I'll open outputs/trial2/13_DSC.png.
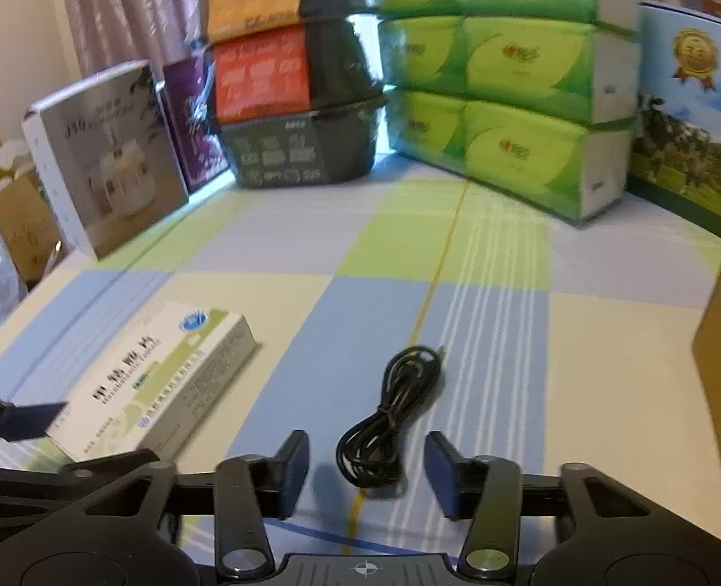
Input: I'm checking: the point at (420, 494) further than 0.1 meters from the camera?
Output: yes
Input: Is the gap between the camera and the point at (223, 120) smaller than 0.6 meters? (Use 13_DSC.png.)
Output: yes
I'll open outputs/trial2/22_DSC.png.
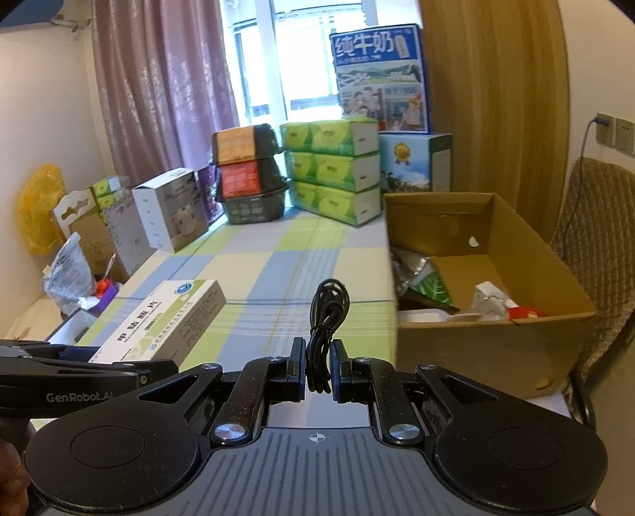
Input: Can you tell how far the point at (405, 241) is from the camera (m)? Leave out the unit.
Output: 0.543
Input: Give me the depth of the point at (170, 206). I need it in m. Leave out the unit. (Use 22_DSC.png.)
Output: 0.672
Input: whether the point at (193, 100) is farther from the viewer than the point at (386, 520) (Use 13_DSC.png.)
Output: yes
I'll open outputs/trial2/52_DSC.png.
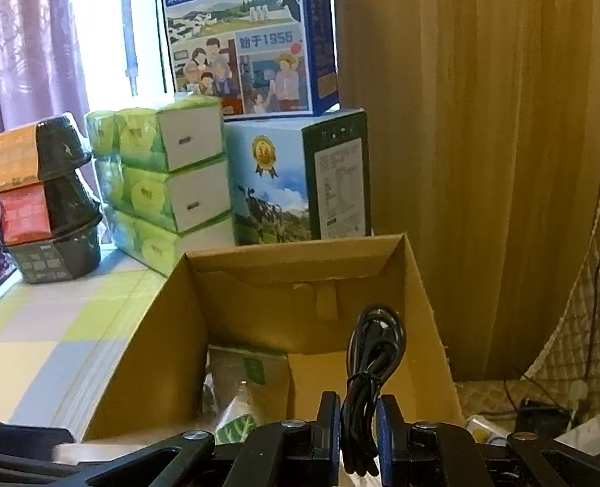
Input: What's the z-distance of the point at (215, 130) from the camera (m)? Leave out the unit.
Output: 0.574
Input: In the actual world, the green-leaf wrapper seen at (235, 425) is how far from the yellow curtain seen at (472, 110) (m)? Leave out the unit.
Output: 0.605
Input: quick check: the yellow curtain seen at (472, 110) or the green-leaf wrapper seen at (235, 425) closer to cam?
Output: green-leaf wrapper
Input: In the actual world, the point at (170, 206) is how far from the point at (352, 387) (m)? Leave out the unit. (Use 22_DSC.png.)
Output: 0.722
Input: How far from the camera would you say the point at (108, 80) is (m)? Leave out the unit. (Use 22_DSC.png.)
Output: 1.338
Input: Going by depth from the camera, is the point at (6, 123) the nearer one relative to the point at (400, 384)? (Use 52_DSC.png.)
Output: no
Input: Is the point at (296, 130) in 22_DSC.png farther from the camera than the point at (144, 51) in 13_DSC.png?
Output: no
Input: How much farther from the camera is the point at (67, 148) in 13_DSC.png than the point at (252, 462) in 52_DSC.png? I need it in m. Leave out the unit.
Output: 0.245
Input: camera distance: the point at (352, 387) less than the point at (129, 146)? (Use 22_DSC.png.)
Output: yes
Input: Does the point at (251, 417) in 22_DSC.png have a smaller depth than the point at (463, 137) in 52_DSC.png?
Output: yes
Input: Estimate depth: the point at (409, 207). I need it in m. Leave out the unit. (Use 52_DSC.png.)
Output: 0.758
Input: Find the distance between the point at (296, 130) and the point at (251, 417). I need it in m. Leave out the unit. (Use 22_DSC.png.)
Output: 0.755
